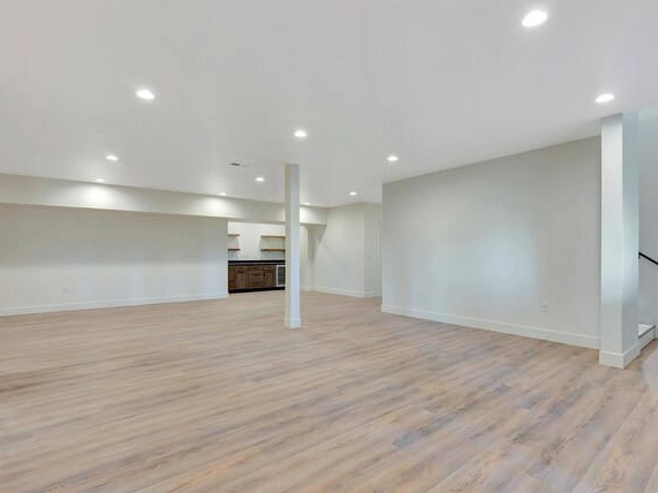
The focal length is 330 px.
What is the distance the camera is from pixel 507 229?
4.80 meters

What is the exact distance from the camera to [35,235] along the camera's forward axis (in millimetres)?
6798

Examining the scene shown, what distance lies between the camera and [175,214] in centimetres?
780

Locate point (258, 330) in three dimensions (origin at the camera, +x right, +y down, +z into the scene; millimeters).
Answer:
(-1097, 1313, 5254)

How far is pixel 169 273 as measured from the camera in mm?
8330

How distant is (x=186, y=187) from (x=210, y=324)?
10.2 feet

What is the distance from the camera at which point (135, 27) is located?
2074 mm

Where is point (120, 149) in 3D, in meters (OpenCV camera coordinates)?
(-2.81, -1.32, 4.56)

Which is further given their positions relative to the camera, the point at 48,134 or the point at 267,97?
the point at 48,134

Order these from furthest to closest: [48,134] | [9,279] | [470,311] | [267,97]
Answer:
[9,279] > [470,311] > [48,134] > [267,97]

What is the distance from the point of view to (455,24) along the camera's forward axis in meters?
2.02

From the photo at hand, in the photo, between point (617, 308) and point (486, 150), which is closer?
point (617, 308)

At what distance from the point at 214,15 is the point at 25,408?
3170 millimetres

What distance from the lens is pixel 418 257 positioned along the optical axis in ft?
19.8

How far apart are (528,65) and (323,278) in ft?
27.9

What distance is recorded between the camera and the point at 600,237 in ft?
12.3

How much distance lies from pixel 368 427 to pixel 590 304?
3448 mm

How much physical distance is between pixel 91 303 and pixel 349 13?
800cm

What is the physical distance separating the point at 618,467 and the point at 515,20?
264cm

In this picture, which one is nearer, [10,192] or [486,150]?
[486,150]

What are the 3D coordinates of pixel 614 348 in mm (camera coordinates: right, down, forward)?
(2951, 1052, 3360)

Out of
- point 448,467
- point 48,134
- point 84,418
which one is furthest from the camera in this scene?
point 48,134

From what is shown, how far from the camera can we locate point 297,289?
17.6 feet
